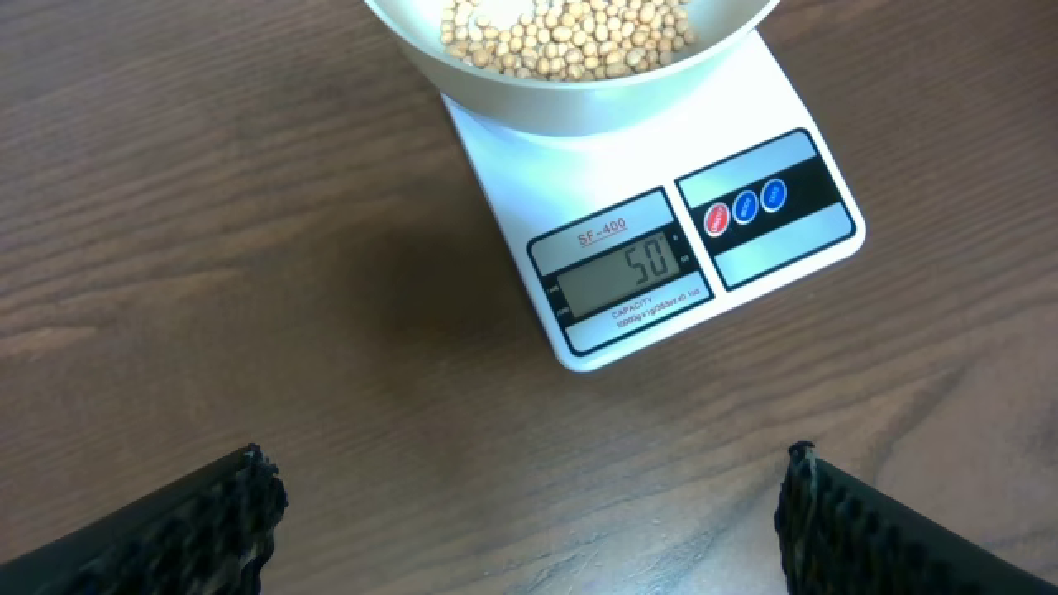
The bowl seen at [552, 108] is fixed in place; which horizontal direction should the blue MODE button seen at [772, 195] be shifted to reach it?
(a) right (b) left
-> b
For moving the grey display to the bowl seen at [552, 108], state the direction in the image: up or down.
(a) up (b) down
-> a
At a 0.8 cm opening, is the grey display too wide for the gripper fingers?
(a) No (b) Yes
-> b
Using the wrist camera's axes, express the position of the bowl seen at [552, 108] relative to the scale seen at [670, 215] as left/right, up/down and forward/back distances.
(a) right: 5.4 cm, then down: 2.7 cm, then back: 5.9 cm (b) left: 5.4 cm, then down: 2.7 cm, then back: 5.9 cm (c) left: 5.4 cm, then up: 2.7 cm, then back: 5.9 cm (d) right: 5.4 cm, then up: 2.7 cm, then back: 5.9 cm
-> c
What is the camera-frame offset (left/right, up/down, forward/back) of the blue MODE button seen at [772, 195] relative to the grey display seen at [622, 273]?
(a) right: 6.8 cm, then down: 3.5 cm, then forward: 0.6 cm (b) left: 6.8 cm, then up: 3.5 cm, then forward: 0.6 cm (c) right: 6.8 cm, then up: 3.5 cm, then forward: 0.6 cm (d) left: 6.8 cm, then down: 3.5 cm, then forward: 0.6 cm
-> c
